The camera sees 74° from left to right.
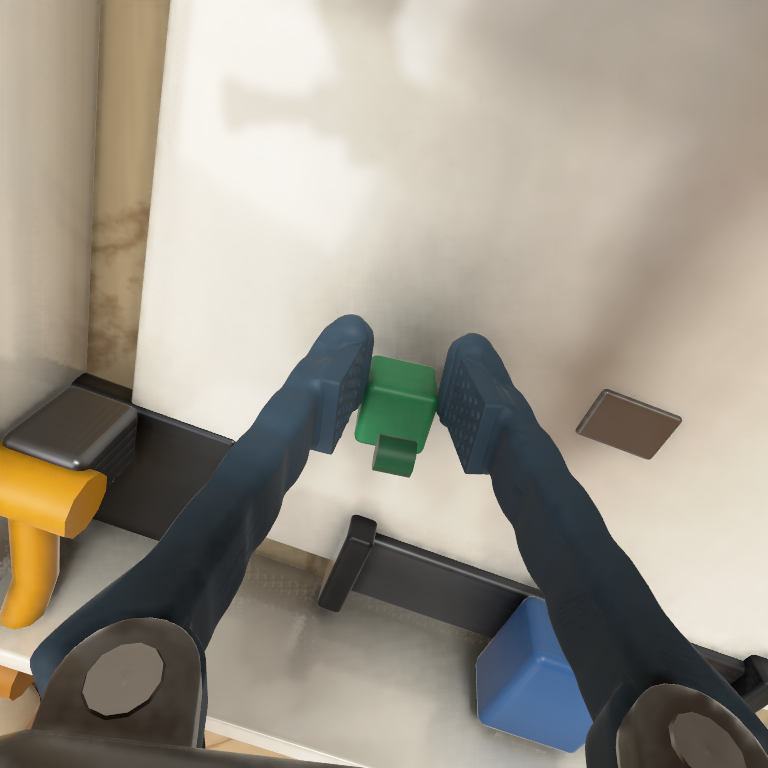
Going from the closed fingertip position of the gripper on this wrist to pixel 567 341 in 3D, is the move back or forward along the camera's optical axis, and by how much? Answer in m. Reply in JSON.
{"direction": "forward", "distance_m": 0.020}

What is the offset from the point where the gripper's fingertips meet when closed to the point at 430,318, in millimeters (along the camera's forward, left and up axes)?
(23, -11, 20)

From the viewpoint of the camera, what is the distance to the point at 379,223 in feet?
0.602

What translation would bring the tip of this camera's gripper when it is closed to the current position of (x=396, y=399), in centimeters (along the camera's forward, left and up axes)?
(-0.5, 0.3, -1.1)

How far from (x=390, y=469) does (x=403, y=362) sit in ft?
0.154

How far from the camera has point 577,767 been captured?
25.9 cm

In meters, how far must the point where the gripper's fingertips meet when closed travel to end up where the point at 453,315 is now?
0.035

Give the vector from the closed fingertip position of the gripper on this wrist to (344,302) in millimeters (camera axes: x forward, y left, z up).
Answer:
(24, 23, 27)

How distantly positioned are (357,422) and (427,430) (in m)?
0.025

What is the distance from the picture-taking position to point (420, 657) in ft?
0.915

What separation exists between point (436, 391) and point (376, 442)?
0.029 metres

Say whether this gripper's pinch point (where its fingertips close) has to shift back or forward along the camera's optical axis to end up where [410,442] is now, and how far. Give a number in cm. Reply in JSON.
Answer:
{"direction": "back", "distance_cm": 1.8}

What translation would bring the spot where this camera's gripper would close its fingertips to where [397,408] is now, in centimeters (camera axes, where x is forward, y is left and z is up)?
(-0.4, 0.3, -1.4)

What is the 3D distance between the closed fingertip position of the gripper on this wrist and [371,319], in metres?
0.035

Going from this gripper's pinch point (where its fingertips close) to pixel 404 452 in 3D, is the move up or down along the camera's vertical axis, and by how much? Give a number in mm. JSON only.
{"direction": "down", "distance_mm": 27}

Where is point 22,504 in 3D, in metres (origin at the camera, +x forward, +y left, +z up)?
(0.190, 0.136, -0.045)

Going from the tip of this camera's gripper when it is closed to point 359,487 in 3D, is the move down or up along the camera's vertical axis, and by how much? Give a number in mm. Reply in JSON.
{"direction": "down", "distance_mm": 57}

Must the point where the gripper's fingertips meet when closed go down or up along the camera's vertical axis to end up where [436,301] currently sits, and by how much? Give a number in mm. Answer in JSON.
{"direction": "up", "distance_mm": 26}

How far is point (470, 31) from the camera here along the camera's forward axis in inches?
5.99

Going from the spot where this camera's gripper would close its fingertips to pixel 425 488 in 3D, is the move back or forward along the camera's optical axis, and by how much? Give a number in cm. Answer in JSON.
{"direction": "forward", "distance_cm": 6.6}
